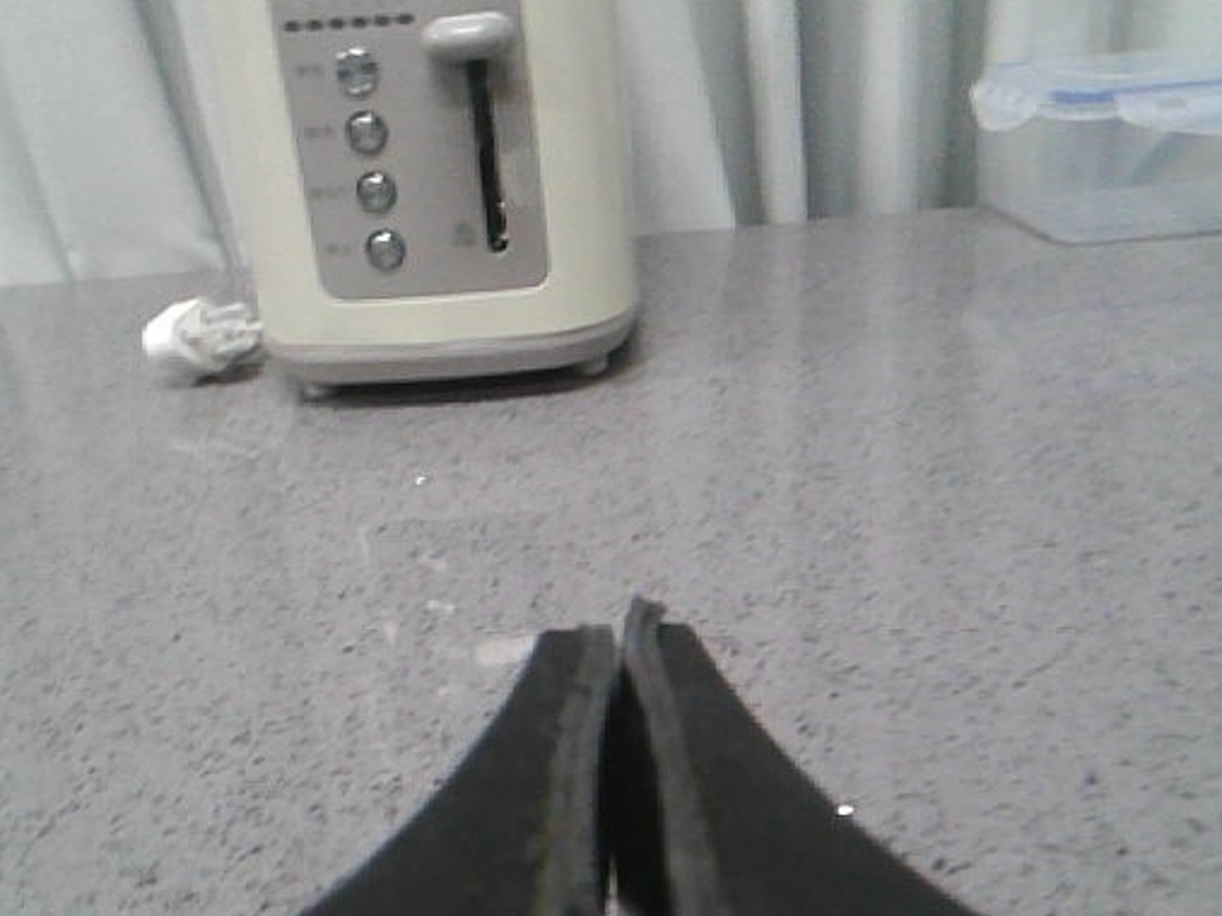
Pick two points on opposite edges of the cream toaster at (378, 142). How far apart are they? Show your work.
True size ≈ 14.1 cm
Endpoints: (227, 156), (623, 120)
Apparent size = √((623 − 227)² + (156 − 120)²) = 398 px
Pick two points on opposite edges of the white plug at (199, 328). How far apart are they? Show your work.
True size ≈ 3.5 cm
Endpoints: (193, 297), (211, 382)
Apparent size = √((211 − 193)² + (382 − 297)²) = 87 px
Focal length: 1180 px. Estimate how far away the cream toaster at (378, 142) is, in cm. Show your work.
Depth = focal length × true size / apparent size = 1180 × 14.1 / 398 = 41.8 cm
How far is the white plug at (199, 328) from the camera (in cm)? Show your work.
Depth = focal length × true size / apparent size = 1180 × 3.5 / 87 = 47.5 cm
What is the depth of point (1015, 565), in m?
0.313
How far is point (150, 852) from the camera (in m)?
0.236
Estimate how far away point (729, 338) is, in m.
0.497
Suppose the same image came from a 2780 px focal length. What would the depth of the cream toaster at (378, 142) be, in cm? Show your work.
Depth = focal length × true size / apparent size = 2780 × 14.1 / 398 = 98.5 cm
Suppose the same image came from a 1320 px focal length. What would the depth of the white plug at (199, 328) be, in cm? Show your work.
Depth = focal length × true size / apparent size = 1320 × 3.5 / 87 = 53.1 cm
